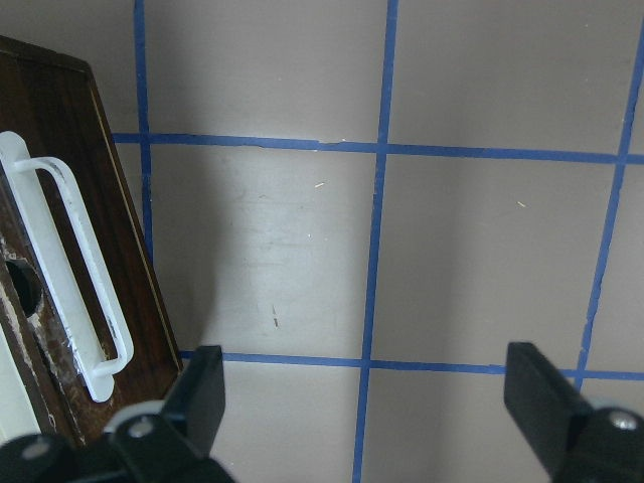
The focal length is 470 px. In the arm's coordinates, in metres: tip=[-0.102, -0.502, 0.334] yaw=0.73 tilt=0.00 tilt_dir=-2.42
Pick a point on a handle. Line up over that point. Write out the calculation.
Handle: pixel (93, 252)
Going straight down, the gripper lands at: (349, 211)
Gap right in the picture ≈ -0.182 m
Gap up in the picture ≈ -0.002 m
Picture right, in the arm's axes = (cos(yaw), sin(yaw)) = (cos(0.73), sin(0.73)) = (0.745, 0.667)
Picture up, in the arm's axes = (-sin(yaw), cos(yaw)) = (-0.667, 0.745)
Move = gap right · picture right + gap up · picture up = -0.182 · (0.745, 0.667) + (-0.002) · (-0.667, 0.745) = (-0.134, -0.123) m
Target = tip + move = (-0.102, -0.502) + (-0.134, -0.123) = (-0.236, -0.625) m
Length of the move = √((-0.134)² + (-0.123)²) = 0.182 m
Lined up before moving (within 0.02 m)? 0.182 ≥ 0.02, so no
